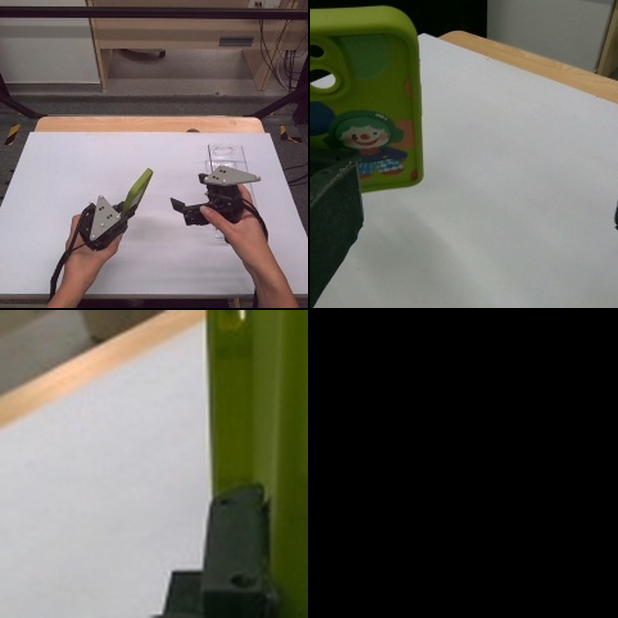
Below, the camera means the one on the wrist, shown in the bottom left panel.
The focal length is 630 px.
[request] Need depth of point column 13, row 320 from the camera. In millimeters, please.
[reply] 1530 mm
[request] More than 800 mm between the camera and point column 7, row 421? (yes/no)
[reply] no
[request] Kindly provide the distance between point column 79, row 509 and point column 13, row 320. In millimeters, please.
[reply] 1273 mm
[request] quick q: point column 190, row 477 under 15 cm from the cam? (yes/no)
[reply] no
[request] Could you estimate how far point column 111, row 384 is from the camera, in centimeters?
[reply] 45 cm
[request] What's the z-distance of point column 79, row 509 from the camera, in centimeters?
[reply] 34 cm
